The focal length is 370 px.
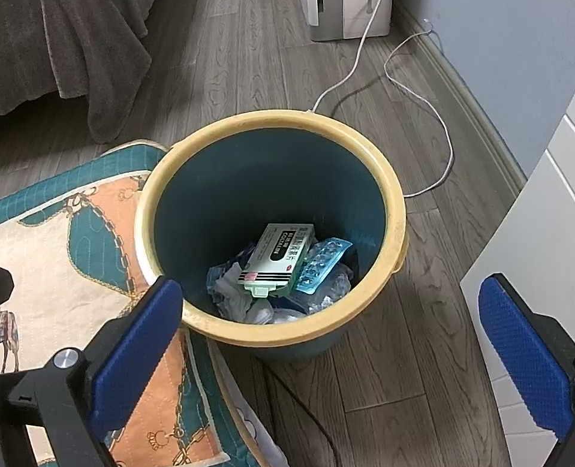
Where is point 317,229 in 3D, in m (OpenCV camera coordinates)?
(0.044, -0.006, 0.541)

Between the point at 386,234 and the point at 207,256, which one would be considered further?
the point at 207,256

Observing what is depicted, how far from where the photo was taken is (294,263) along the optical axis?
1.530 ft

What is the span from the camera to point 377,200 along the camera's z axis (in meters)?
0.367

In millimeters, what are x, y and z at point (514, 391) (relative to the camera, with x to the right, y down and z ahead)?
(281, 218, 380)

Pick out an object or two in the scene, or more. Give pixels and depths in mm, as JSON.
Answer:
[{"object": "grey wood-plank floor", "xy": [395, 362], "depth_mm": 505}, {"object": "grey cover", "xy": [35, 21], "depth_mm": 561}]

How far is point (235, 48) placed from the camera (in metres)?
0.969

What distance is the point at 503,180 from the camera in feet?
1.981

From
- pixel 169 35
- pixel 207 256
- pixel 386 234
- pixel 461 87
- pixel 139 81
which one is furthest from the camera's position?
pixel 169 35

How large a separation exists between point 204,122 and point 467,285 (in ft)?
2.130

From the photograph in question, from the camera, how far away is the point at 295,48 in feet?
3.087

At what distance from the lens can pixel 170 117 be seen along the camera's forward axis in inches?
32.91

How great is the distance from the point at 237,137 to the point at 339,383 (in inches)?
14.30

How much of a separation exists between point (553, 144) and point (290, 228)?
36.2 centimetres

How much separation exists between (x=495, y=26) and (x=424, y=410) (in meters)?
0.654

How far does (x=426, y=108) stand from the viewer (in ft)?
2.500

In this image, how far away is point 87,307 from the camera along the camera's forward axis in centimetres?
33.7

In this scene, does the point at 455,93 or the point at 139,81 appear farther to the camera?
the point at 139,81
